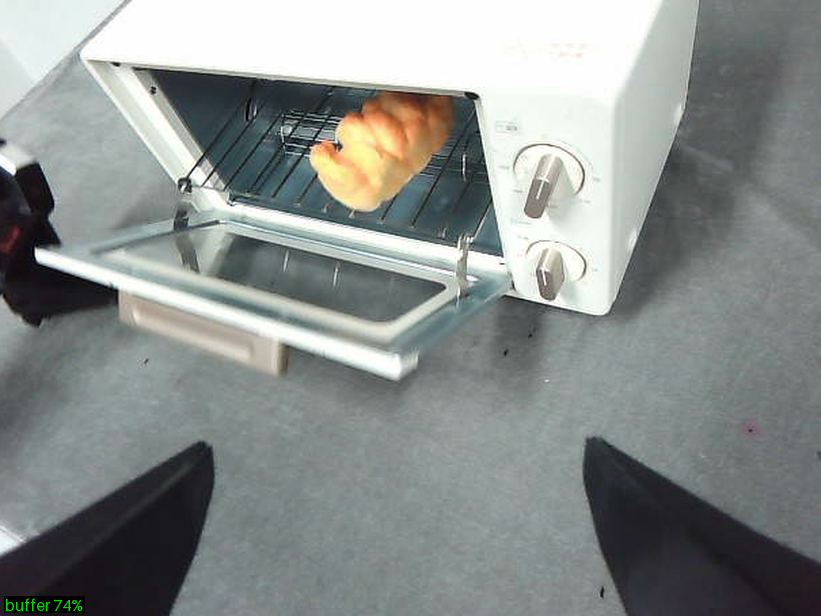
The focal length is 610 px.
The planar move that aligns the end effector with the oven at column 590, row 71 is 0.09 m right and 0.07 m up.
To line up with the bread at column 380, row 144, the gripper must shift left.
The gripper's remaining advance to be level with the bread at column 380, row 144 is 0.28 m.
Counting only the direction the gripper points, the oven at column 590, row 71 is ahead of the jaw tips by 0.19 m.
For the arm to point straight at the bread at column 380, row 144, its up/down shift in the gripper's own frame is 0.03 m up.
